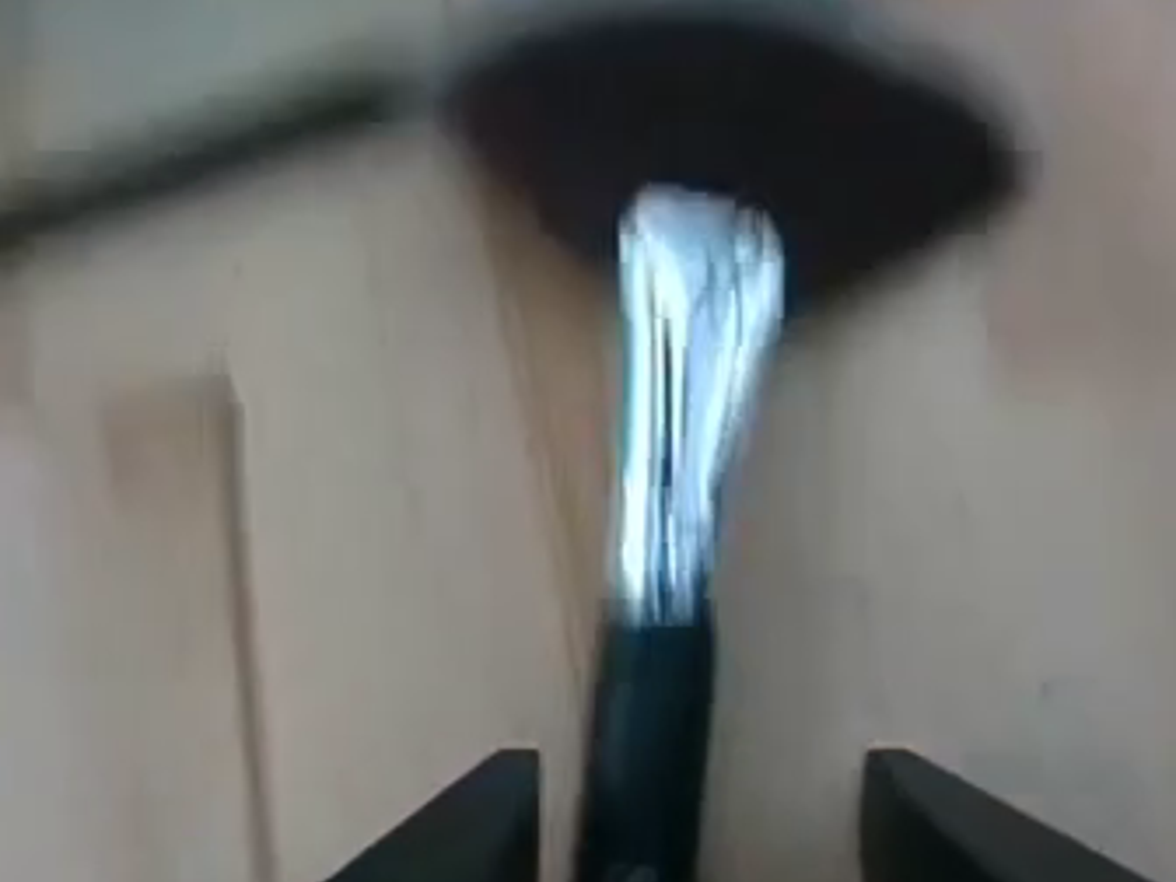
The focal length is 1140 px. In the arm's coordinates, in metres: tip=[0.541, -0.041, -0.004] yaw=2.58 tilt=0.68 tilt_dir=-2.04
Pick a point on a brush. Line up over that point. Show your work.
Brush: pixel (652, 656)
Spot straight below the gripper: (709, 799)
Error right in the image ≈ -0.005 m
Error up in the image ≈ 0.014 m
Image right, in the arm's axes = (cos(yaw), sin(yaw)) = (cos(2.58), sin(2.58)) = (-0.846, 0.533)
Image up, in the arm's axes = (-sin(yaw), cos(yaw)) = (-0.533, -0.846)
Move = error right · image right + error up · image up = -0.005 · (-0.846, 0.533) + 0.014 · (-0.533, -0.846) = (-0.003, -0.015) m
Target = tip + move = (0.541, -0.041) + (-0.003, -0.015) = (0.538, -0.056) m
Distance to move = √((-0.003)² + (-0.015)²) = 0.015 m
Lined up already (within 0.02 m)? 0.015 < 0.02, so yes
